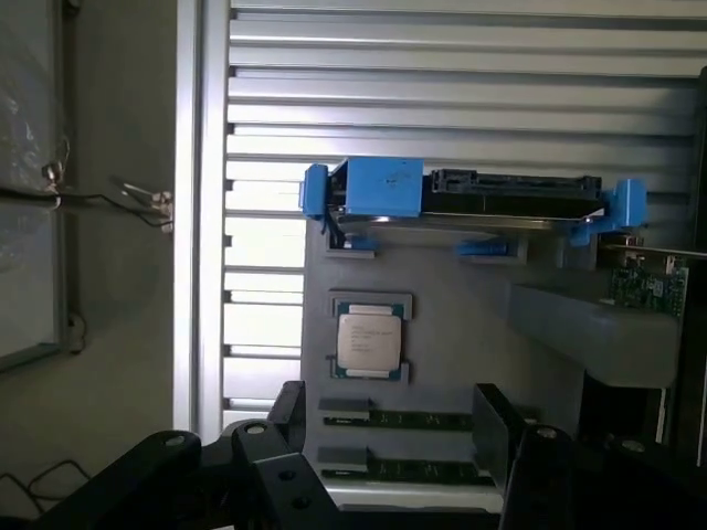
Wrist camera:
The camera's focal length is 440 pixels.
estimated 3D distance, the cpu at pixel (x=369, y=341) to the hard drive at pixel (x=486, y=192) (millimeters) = 162
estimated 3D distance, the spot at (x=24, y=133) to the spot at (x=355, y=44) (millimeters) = 997
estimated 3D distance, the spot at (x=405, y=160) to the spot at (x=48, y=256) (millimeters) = 1179
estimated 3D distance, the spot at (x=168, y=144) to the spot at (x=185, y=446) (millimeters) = 1160
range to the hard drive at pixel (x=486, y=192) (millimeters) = 154
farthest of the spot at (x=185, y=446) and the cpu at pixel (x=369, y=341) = cpu at pixel (x=369, y=341)
